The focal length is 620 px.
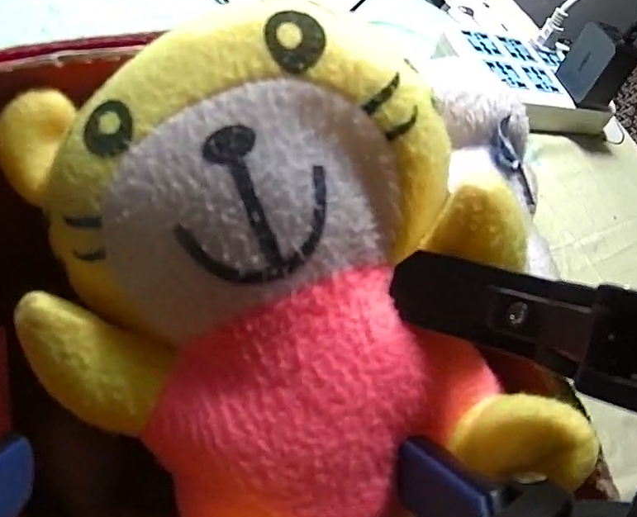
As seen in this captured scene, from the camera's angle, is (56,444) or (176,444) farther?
(56,444)

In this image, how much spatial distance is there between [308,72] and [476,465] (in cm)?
10.4

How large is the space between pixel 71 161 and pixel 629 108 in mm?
957

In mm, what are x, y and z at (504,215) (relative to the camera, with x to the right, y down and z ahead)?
(46, -11, 147)

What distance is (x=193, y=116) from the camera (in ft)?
0.466

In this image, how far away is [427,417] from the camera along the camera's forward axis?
146mm

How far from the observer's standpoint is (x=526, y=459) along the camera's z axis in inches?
5.38

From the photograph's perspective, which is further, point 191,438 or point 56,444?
point 56,444

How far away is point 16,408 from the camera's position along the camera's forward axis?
18.6cm

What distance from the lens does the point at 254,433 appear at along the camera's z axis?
13.8cm

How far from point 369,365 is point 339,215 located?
0.118 feet

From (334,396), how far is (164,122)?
3.01 inches

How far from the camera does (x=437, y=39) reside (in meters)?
0.513

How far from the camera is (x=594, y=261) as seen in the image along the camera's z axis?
41.1 centimetres

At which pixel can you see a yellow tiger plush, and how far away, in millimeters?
(249, 272), 141 millimeters

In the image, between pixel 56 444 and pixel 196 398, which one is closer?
pixel 196 398

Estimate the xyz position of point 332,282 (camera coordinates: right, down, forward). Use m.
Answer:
(0.003, 0.005, 0.145)

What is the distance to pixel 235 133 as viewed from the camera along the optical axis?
141 mm
